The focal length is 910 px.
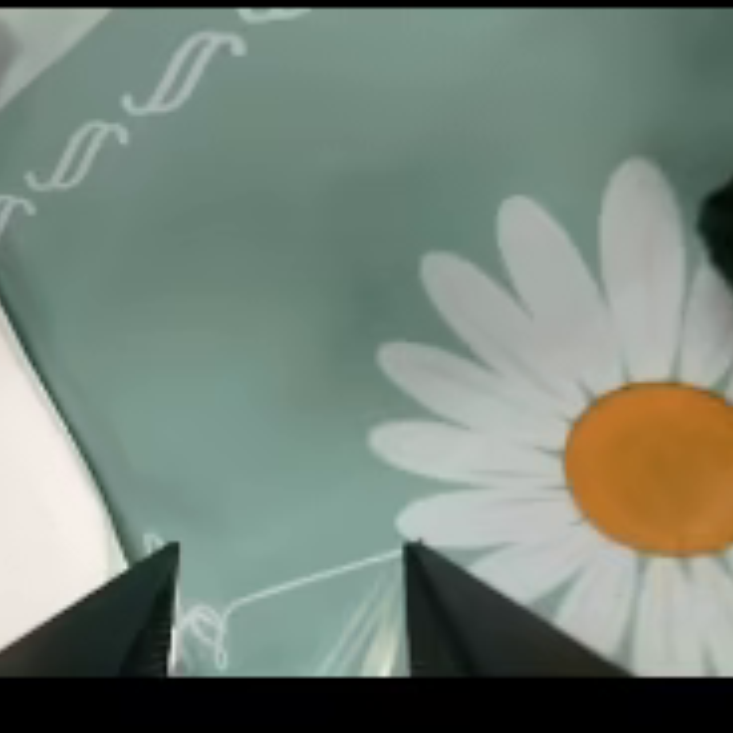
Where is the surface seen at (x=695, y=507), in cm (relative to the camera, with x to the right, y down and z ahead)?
(6.3, 2.7, 18.1)

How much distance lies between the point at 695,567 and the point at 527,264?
69mm

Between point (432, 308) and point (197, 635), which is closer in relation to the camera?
point (432, 308)

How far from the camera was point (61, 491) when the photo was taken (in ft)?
0.81

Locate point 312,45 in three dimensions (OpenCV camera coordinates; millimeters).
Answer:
(-10, -61, 176)

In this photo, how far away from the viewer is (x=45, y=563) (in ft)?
0.86

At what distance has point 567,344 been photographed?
179 mm

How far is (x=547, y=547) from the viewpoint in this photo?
0.643ft

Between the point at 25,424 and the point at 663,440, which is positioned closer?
the point at 663,440

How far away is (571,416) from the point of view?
0.18 meters

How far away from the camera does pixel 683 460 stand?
0.18m

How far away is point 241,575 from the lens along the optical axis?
0.766 feet

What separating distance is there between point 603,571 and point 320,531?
6.5 centimetres

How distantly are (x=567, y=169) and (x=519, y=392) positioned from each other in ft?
0.15

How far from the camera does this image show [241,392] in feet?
0.69

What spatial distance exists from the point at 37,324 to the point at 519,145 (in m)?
0.13

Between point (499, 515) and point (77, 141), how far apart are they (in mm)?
125

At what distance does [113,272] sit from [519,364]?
9.7 centimetres

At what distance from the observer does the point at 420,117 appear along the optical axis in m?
0.17

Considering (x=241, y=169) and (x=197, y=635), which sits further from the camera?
(x=197, y=635)

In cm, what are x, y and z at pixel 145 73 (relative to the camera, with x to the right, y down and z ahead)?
(-4.7, -6.2, 19.1)
